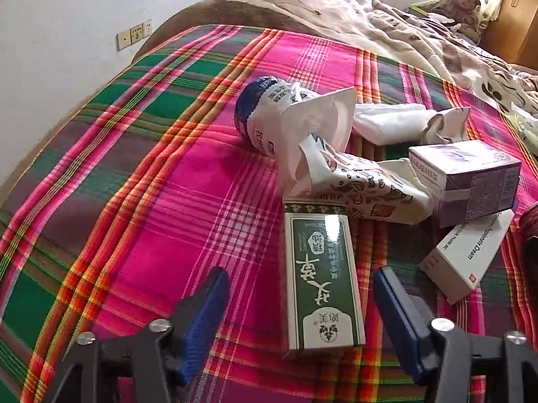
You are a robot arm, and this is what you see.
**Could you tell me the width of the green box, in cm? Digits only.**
2.9

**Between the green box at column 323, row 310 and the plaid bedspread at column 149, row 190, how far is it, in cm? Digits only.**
12.2

